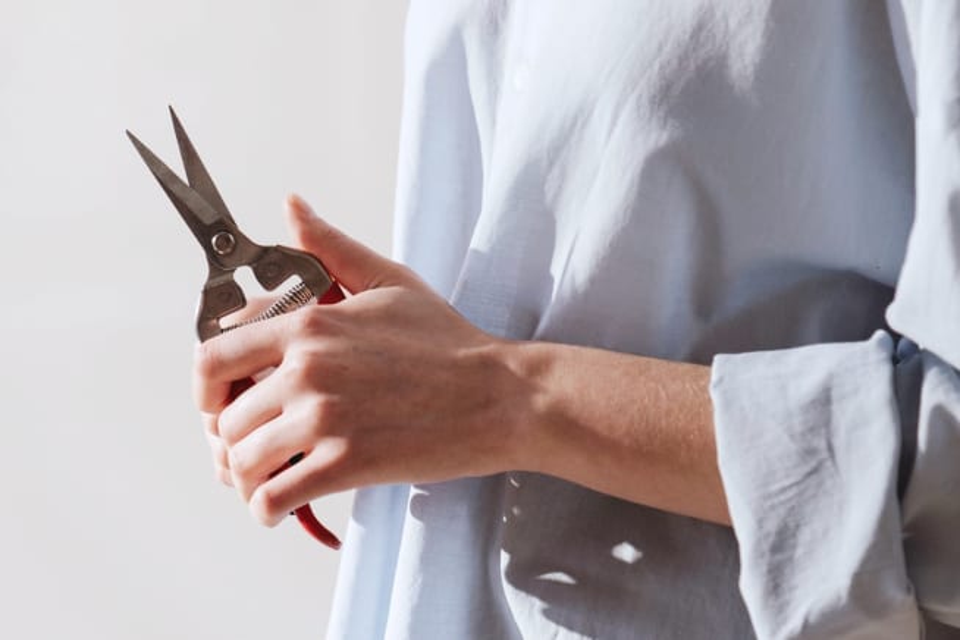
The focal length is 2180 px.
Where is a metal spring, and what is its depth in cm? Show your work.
Pixel: (279, 306)
Edge pixels: (222, 332), (311, 291)
Size in the image = sqrt((311 - 222)**2 + (332 - 291)**2) = 98 px
Actual size ~ 4.0 cm
Distance = focal length * actual size / size in the image = 2180 * 4.0 / 98 = 89.0 cm
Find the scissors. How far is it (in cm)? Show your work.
Pixel: (228, 262)
Edge pixels: (171, 107), (338, 548)
Size in the image = sqrt((338 - 171)**2 + (548 - 107)**2) = 472 px
Actual size ~ 19.1 cm
Distance = focal length * actual size / size in the image = 2180 * 19.1 / 472 = 88.2 cm
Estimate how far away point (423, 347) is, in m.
0.811
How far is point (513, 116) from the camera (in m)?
0.870
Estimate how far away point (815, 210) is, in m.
0.804
